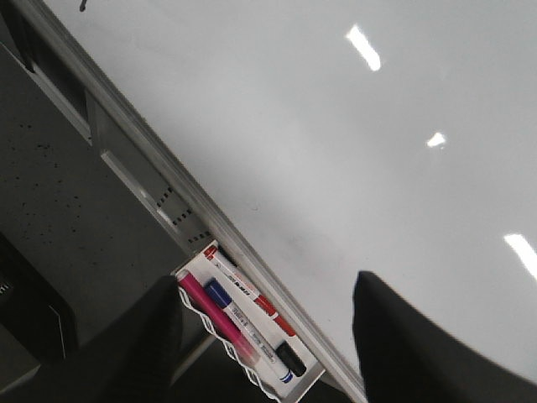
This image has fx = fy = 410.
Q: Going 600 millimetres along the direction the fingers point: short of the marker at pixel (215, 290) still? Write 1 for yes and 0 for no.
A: 0
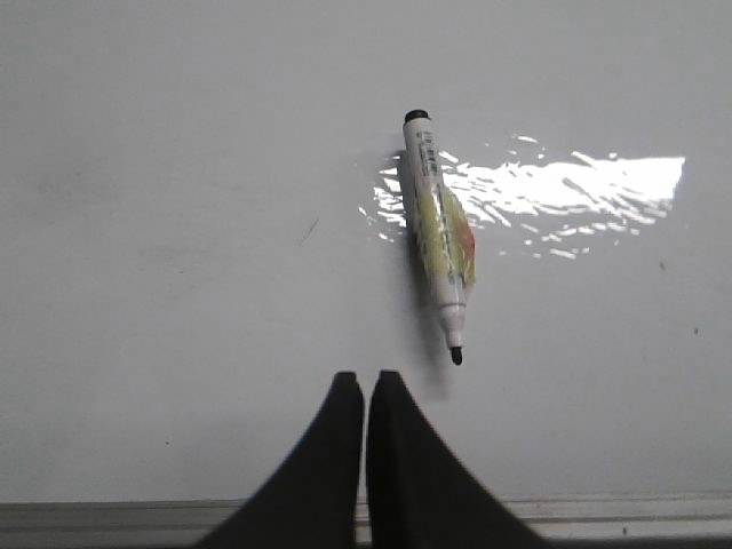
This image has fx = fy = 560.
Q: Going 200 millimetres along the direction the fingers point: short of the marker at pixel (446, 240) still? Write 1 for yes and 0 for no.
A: 0
